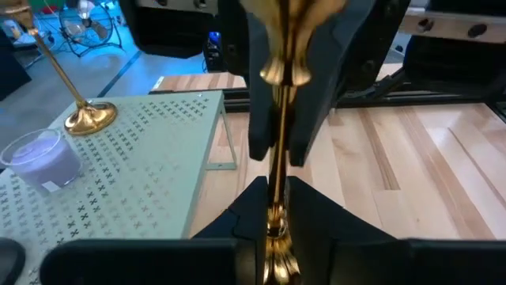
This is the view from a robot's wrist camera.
Relative to my fingertips, how far to the side is the gold holder at column 93, row 115? Tell me briefly.
My estimate is 8.9 inches to the left.
Measure the gap from the fingertips to the purple candle holder at column 39, row 155. Tell me briefly.
The purple candle holder at column 39, row 155 is 10.3 inches away.
In the approach direction, what's the distance between the fingertips and the gold holder at column 93, row 115? Tell me briefly.
9.2 inches more.
